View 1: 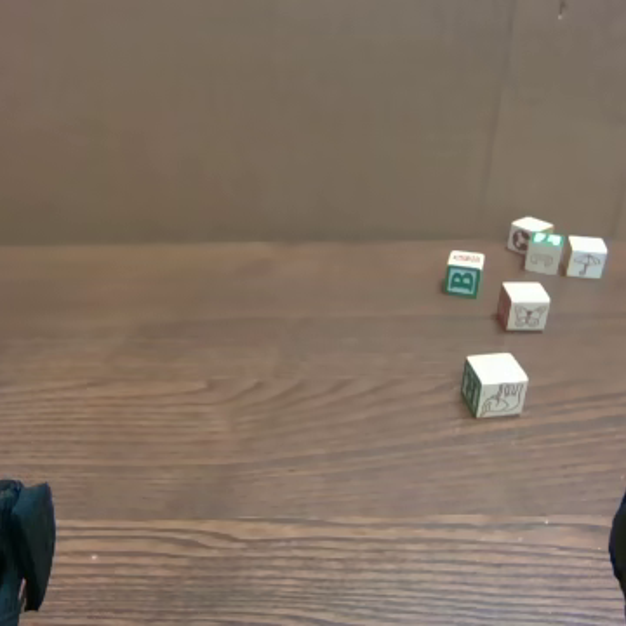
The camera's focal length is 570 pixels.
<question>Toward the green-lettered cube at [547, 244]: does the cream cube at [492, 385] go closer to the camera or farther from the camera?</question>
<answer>farther</answer>
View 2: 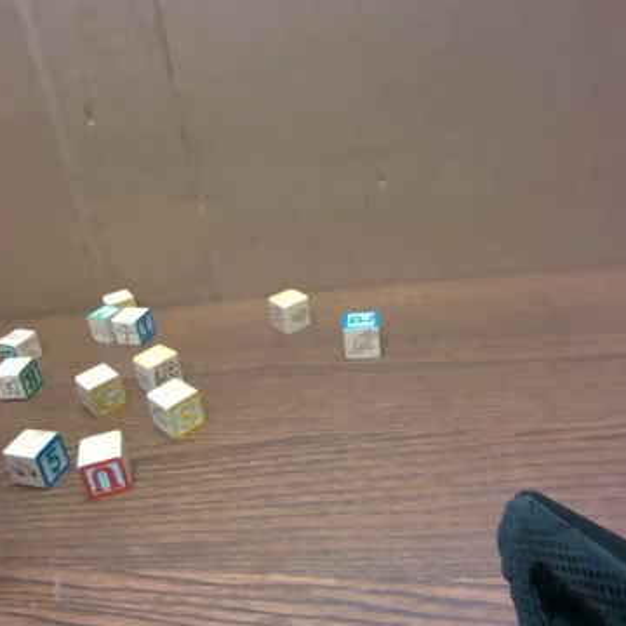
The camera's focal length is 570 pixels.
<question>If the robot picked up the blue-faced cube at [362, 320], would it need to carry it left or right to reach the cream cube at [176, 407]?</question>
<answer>left</answer>
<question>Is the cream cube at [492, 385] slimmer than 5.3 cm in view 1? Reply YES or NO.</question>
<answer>YES</answer>
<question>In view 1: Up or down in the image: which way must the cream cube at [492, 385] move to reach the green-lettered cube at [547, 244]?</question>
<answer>up</answer>
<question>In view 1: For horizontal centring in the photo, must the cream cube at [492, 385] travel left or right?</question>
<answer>left</answer>
